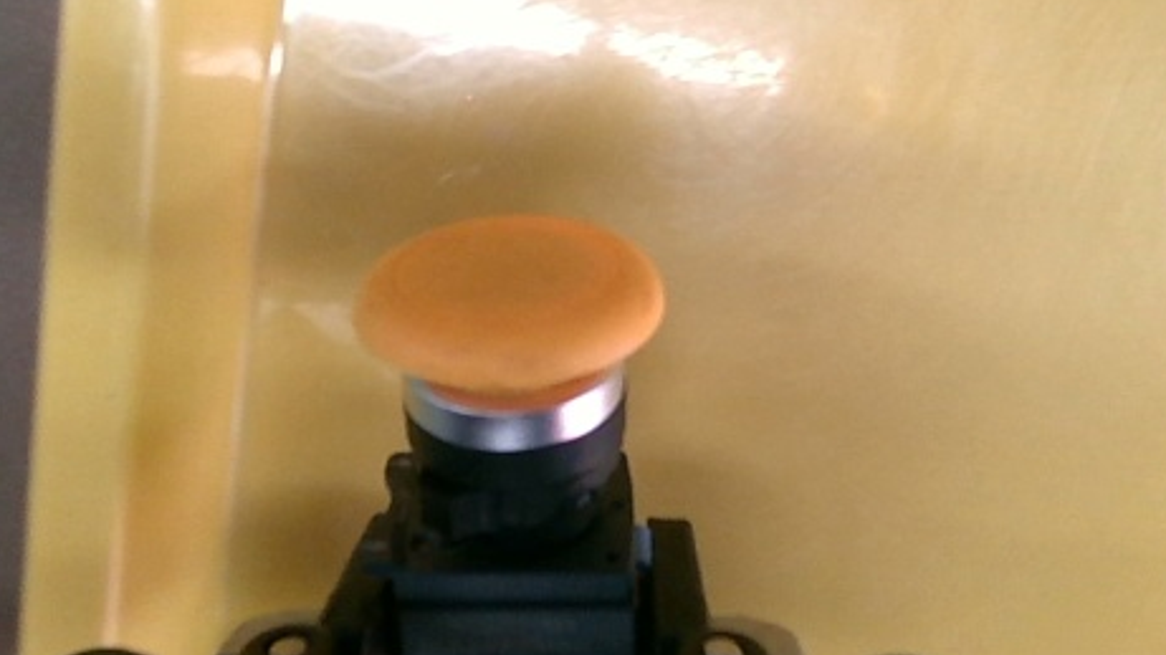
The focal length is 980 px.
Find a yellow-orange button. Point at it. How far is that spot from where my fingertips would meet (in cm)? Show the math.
Where the fingertips would meet: pixel (536, 578), depth ≈ 16.4 cm
Yellow-orange button: pixel (507, 312), depth ≈ 12.4 cm
Ahead = object depth − fingertip depth = 12.4 − 16.4 = -4.0 cm
Right of the fingertips ≈ -0.1 cm
Down from the fingertips ≈ -4.8 cm
Straight-line distance = √(ahead² + right² + down²) = √((-4.0)² + (-0.1)² + (-4.8)²) = 6.2 cm
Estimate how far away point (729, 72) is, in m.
0.179
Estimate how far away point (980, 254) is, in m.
0.188
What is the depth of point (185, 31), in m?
0.151
